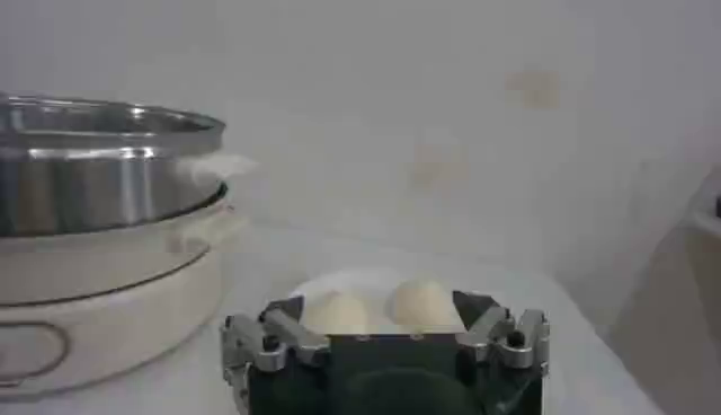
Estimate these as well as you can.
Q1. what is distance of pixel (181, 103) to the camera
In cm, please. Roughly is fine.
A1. The depth is 68 cm.

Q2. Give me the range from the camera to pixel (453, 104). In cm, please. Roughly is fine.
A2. Its depth is about 63 cm.

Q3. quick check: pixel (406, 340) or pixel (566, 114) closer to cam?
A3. Pretty sure it's pixel (406, 340).

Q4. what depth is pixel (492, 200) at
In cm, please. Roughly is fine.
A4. The camera is 67 cm from pixel (492, 200).

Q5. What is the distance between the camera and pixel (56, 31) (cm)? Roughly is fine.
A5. Looks like 67 cm.

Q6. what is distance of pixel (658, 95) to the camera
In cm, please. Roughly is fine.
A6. That's 59 cm.

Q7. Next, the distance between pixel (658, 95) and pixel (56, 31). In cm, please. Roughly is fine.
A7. Best guess: 106 cm.

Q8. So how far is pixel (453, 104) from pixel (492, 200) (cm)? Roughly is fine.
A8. Close to 19 cm.

